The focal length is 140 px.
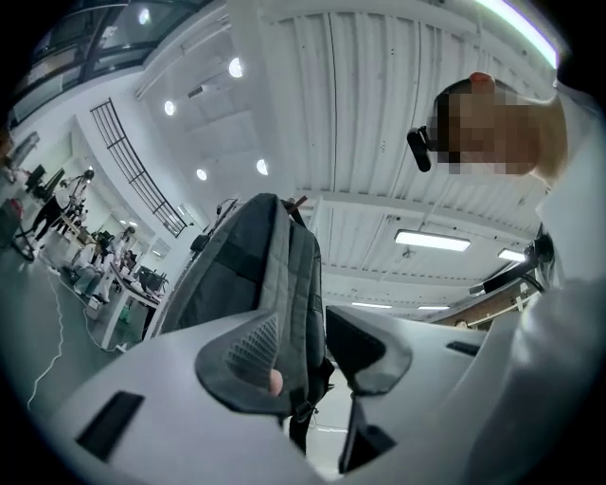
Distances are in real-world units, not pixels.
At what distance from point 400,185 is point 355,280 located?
8.660 ft

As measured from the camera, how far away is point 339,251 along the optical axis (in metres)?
2.705

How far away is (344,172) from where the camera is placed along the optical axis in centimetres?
148.8

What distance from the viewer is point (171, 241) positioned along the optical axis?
4282 mm

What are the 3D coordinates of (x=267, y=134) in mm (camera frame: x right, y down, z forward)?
(-317, -976, 1103)

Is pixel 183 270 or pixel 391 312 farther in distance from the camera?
pixel 391 312

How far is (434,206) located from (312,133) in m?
1.509

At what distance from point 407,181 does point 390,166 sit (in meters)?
0.286

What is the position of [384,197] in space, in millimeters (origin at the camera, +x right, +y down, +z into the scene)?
(1005, -534, 1565)

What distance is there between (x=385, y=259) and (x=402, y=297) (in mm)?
2403

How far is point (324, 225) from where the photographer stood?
2256 millimetres

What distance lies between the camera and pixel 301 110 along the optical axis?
3.437 ft

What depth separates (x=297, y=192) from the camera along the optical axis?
69.91 inches

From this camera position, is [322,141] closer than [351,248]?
Yes

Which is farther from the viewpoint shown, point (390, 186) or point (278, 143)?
point (390, 186)

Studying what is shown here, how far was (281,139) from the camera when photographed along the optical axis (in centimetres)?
116.5

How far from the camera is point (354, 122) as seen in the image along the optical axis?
1.049 m

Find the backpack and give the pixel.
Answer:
(255, 276)
